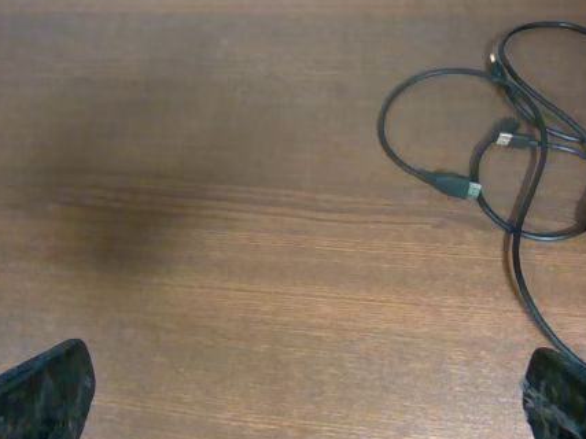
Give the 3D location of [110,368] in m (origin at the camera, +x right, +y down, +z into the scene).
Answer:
(-0.155, 0.127, 0.386)

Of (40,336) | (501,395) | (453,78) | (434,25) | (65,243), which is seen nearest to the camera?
(501,395)

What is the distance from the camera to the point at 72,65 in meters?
0.535

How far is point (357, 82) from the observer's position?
0.484 meters

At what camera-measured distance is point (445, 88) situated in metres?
0.470

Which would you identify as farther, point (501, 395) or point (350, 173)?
point (350, 173)

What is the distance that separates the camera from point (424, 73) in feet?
1.570

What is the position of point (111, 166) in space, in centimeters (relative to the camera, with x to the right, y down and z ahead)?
(-18.8, -5.5, 47.0)

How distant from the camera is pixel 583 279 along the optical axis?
1.233 ft

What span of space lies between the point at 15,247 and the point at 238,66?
297 millimetres

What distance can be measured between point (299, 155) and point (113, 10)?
1.080 feet

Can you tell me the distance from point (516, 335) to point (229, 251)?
0.260 meters

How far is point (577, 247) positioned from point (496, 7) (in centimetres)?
30.4

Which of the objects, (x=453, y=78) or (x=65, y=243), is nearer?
(x=65, y=243)

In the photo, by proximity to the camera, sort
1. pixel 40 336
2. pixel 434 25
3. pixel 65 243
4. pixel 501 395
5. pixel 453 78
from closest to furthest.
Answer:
pixel 501 395 → pixel 40 336 → pixel 65 243 → pixel 453 78 → pixel 434 25

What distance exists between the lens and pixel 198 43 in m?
0.530

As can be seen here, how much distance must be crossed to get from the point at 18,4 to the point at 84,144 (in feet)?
0.860

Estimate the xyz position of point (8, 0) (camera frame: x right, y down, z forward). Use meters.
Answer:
(-0.374, -0.289, 0.592)

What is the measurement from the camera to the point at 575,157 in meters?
0.423

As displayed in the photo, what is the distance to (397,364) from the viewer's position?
0.364m

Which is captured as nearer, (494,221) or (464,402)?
(464,402)

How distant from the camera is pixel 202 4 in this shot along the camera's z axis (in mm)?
556

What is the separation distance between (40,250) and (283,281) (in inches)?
9.41
